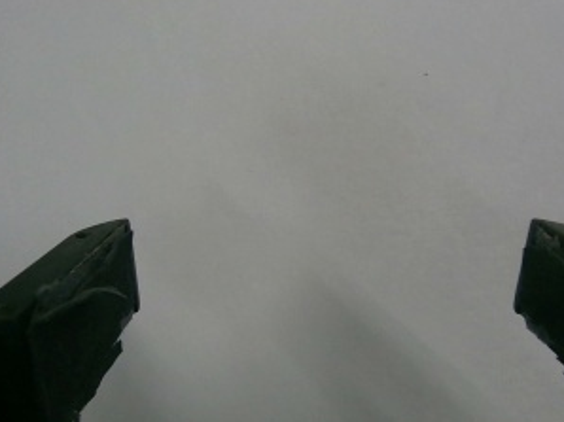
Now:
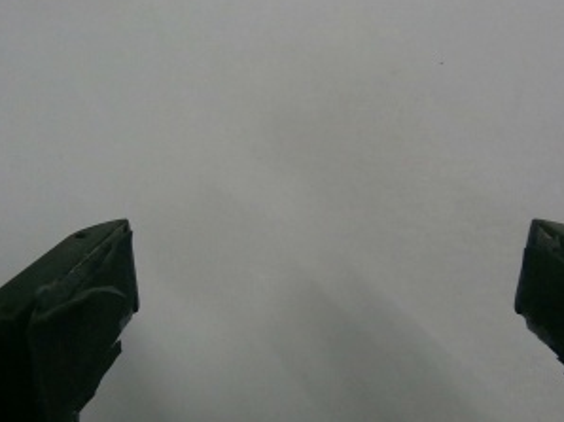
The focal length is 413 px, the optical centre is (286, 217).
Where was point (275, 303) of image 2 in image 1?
[269, 311]
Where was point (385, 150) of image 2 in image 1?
[373, 160]
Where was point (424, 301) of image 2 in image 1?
[414, 306]
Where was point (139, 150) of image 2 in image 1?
[134, 164]
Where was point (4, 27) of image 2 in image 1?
[2, 47]
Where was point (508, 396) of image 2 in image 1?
[497, 397]
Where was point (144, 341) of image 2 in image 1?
[142, 351]
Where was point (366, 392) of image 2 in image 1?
[358, 397]
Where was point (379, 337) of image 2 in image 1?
[371, 343]
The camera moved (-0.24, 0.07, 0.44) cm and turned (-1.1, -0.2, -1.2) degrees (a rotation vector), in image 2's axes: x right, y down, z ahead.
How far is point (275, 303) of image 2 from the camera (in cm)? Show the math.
Same point in image 1: (269, 311)
Lens distortion: small
Without the rotation = (269, 311) rotated by (1.1, 0.2, 1.2) degrees = (269, 302)
Parallax in x = 269 - 275 = -6 px, too small to triangulate
Depth ~ 14.5 cm
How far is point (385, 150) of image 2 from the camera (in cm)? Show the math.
Same point in image 1: (373, 160)
Lens distortion: small
Without the rotation = (373, 160) rotated by (1.1, 0.2, 1.2) degrees = (376, 154)
Parallax in x = 376 - 385 = -9 px, too small to triangulate
Depth ~ 16.8 cm
